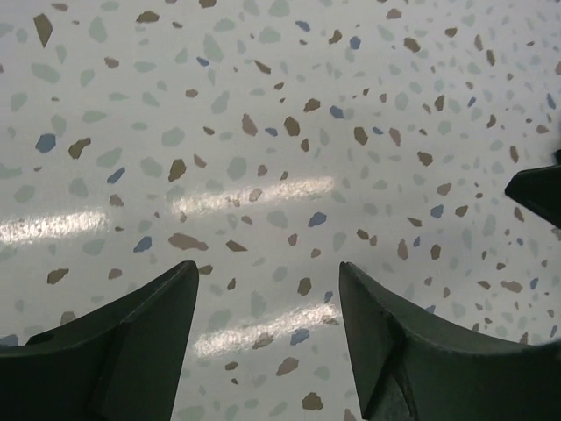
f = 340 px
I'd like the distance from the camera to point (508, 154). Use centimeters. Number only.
39.3
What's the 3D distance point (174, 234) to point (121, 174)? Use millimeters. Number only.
63
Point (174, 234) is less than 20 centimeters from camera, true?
nope
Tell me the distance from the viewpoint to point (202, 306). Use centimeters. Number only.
27.2
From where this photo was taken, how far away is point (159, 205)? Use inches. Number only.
10.7
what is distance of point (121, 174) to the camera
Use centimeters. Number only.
26.6
